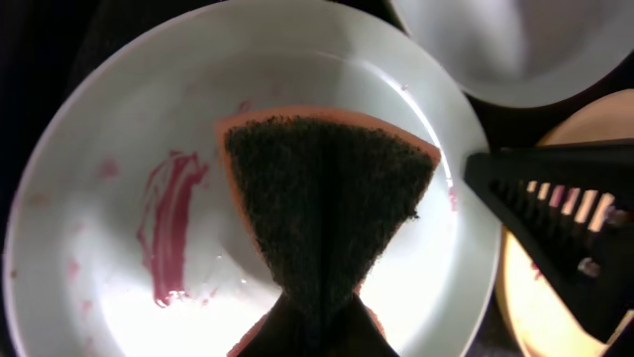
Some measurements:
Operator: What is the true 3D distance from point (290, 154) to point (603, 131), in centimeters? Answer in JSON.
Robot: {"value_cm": 19.3}
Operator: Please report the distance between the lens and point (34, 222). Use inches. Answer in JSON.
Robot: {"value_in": 4.0}
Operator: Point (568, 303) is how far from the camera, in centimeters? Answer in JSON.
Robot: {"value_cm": 11.4}
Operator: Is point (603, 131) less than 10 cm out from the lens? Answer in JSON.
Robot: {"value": false}
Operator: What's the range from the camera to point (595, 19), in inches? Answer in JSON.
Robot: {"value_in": 6.5}
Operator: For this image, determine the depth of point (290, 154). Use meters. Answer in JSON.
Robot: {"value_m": 0.076}
